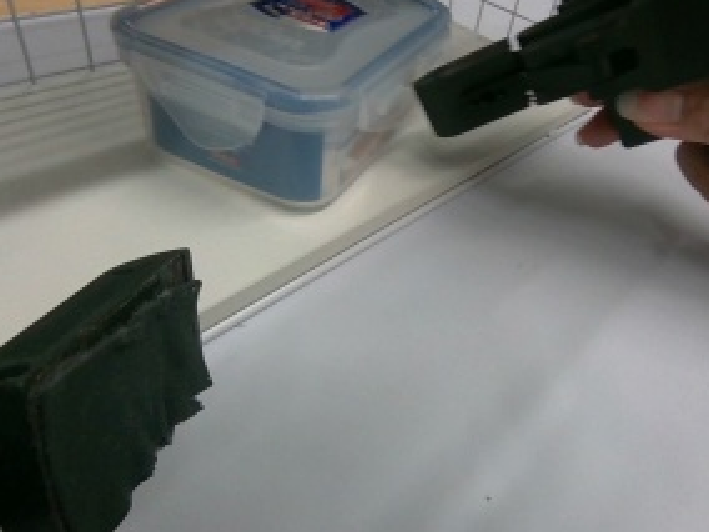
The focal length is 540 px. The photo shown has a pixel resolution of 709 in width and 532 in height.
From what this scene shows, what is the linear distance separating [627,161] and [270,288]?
0.22 meters

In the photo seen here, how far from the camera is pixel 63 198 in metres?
0.20

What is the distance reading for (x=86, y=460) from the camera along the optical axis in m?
0.07

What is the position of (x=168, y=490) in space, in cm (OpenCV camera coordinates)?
(-4.8, 5.8, 14.7)

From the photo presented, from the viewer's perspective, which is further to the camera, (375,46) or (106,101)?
(106,101)

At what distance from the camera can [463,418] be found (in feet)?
0.55

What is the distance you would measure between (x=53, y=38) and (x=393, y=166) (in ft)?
0.53

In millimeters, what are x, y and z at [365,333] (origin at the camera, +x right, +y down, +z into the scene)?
(4, 23, 189)

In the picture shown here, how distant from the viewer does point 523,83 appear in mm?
188

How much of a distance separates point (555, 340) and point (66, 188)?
0.19 metres

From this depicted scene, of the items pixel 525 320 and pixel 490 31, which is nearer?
pixel 525 320

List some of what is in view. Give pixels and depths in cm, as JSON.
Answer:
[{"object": "container", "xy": [280, 68], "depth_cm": 18.6}]

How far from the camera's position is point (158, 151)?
0.22m

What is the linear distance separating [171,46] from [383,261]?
10.6 cm

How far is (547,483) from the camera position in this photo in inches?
6.08

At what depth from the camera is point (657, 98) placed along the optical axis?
0.17 meters

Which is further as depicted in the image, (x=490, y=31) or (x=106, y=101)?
(x=490, y=31)

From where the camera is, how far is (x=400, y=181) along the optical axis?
9.24 inches
